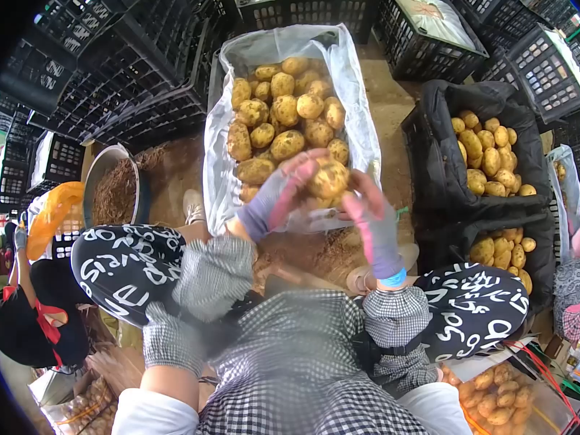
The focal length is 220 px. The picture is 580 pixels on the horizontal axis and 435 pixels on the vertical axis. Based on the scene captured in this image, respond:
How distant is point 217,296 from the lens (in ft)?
0.907

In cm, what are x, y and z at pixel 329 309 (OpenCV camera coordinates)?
(7.3, 17.6, 39.9)

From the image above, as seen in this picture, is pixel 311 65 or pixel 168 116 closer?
pixel 311 65

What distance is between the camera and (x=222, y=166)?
18.98 inches

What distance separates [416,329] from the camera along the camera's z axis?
0.272 m

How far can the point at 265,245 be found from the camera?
0.718 m

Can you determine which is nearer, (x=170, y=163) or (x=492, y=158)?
(x=492, y=158)

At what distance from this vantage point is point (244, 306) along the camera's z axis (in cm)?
38.5

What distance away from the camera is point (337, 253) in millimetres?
689

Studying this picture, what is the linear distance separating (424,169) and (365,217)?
0.377 metres

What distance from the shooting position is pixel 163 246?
0.405 meters

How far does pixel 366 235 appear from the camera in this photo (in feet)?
0.993

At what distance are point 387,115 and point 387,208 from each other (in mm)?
575

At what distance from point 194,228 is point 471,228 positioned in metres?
0.722

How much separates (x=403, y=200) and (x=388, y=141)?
0.216 m

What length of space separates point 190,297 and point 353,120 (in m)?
0.444

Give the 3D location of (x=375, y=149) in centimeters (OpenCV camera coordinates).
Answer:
(16.8, -13.6, 40.9)

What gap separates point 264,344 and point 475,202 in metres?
0.538

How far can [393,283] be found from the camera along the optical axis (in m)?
0.303

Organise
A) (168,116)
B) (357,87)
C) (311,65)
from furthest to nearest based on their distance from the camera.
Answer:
(168,116) → (311,65) → (357,87)

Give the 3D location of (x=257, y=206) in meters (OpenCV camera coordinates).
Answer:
(-0.045, -0.015, 0.307)

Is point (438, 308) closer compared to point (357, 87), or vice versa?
point (438, 308)

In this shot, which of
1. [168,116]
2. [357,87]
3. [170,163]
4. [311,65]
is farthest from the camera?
[170,163]
